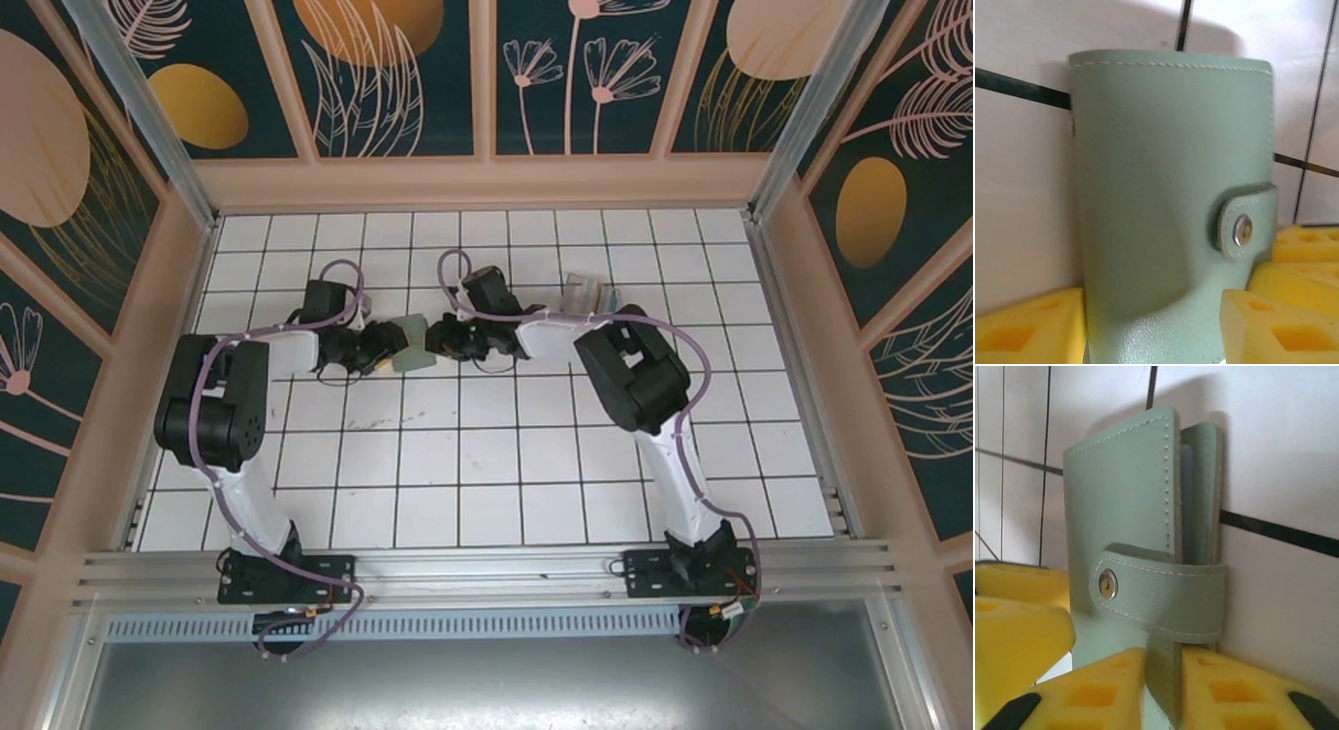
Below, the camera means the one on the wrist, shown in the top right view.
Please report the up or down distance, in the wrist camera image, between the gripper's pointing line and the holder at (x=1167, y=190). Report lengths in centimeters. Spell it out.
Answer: Up: three centimetres.
